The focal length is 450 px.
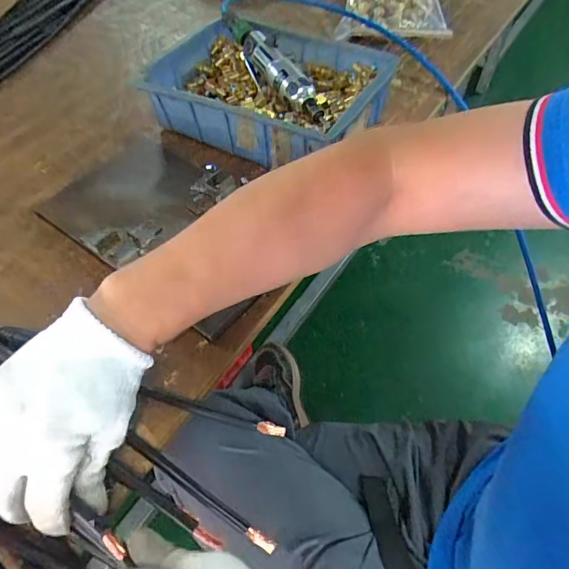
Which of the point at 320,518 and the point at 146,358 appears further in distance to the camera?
the point at 320,518

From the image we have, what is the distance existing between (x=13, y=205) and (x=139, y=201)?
0.172m

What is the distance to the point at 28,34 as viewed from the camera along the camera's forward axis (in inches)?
28.79

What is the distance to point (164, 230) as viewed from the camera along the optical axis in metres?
0.512

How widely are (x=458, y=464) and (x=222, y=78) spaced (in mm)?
590

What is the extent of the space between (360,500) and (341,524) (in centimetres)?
4.1

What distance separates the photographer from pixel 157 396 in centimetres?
40.3

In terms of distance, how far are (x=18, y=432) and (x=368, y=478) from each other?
0.363 metres

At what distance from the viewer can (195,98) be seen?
0.552 meters

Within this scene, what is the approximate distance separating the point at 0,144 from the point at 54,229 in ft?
0.702

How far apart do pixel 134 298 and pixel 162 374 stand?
0.450ft

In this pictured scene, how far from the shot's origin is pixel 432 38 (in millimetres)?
782

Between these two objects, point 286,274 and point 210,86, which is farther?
point 210,86

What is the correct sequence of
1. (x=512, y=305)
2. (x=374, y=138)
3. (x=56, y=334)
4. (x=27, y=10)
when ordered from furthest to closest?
(x=512, y=305) → (x=27, y=10) → (x=374, y=138) → (x=56, y=334)

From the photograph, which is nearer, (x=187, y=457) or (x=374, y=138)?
(x=374, y=138)

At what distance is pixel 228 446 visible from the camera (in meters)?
0.465

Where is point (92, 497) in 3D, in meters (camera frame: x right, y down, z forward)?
(-0.135, 0.150, 0.313)

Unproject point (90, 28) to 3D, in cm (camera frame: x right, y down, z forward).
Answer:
(-36.0, -47.3, 81.3)

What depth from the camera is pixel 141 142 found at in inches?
24.74

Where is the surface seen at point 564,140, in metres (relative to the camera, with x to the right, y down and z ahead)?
(0.176, -0.091, 0.295)

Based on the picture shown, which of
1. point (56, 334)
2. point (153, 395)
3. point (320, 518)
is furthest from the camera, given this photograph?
point (320, 518)

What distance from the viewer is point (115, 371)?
0.977 feet

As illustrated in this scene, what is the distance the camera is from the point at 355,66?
0.614 m
